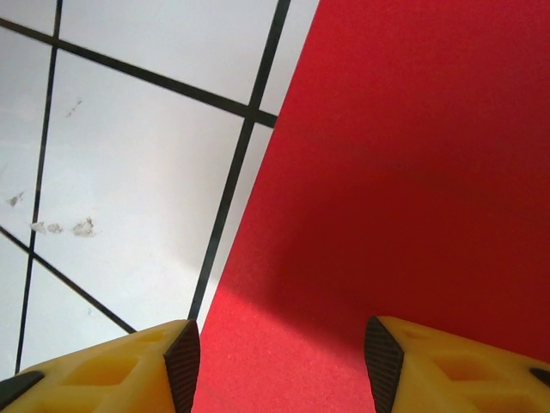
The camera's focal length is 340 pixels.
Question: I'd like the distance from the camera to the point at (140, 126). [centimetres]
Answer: Approximately 12.4 cm.

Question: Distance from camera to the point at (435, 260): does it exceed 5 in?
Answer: Nope.

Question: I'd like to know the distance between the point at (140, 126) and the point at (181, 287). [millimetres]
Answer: Approximately 61 mm.

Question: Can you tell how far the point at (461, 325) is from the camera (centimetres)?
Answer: Approximately 8.5 cm.

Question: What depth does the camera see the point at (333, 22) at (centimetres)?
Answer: Approximately 8.9 cm.

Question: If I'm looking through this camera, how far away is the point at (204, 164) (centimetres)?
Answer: Approximately 11.4 cm.

